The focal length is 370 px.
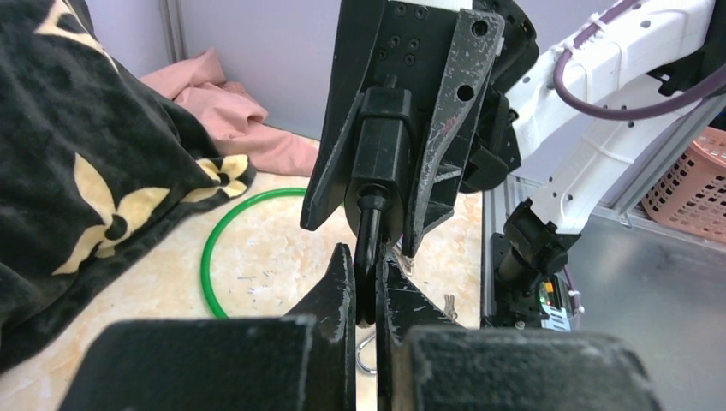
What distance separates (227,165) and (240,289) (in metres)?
0.232

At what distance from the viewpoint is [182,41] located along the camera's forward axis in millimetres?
806

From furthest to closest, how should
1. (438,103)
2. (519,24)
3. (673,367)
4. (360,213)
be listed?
(673,367) > (519,24) > (438,103) > (360,213)

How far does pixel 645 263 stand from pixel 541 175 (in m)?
0.252

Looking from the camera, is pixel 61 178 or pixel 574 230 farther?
pixel 574 230

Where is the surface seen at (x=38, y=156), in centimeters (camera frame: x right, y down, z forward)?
(-32.5, -4.9, 36.0)

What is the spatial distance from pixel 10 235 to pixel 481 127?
0.430 meters

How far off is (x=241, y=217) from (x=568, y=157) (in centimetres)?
47.3

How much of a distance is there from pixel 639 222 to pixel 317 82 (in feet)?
2.446

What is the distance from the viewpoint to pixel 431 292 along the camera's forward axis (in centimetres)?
54.9

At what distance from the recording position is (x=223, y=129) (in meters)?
0.625

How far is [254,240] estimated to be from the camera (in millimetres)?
559

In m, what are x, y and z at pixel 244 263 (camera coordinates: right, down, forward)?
(-0.177, 0.082, 0.526)

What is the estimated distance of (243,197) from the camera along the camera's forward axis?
2.038 ft

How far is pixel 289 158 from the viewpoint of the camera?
2.265 feet

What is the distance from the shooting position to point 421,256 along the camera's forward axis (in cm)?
59.9

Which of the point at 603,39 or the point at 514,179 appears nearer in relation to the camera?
the point at 603,39

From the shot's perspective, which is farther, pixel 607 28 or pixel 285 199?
pixel 285 199

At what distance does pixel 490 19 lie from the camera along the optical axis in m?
0.165

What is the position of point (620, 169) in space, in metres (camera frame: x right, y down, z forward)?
(0.287, -0.041, 0.419)

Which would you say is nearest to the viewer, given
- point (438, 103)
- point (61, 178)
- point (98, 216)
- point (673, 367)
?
point (438, 103)

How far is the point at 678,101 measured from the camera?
34.3cm

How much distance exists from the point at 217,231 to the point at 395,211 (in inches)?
18.92
